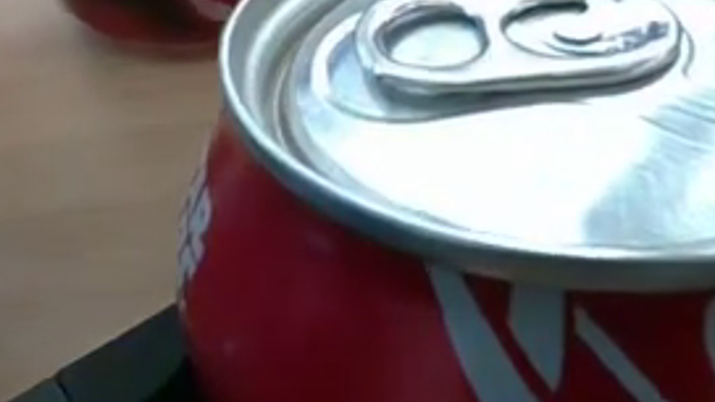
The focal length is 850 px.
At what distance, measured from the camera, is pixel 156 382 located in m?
0.076

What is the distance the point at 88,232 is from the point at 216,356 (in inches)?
5.07

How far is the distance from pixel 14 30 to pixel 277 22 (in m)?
0.166

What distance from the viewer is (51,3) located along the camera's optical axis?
22.8 cm

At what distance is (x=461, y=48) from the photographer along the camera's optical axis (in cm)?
7.7

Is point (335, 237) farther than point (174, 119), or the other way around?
point (174, 119)

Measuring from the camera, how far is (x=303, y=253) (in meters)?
0.068

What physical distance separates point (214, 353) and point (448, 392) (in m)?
0.023

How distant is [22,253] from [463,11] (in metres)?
0.143

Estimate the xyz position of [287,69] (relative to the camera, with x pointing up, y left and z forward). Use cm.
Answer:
(1.2, 0.6, 7.7)

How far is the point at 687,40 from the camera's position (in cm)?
7.6

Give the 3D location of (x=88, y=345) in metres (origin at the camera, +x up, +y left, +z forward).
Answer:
(-0.030, 0.055, 0.182)

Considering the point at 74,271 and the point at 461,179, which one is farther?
the point at 74,271

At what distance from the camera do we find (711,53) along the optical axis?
7.5 centimetres

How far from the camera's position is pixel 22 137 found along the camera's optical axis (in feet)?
0.681

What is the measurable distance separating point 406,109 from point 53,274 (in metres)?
0.138

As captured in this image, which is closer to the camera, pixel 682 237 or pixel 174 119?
pixel 682 237

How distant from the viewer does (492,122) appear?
70mm

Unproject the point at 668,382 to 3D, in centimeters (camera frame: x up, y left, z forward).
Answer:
(-1.3, -2.2, 5.9)

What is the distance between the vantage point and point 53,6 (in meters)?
0.228
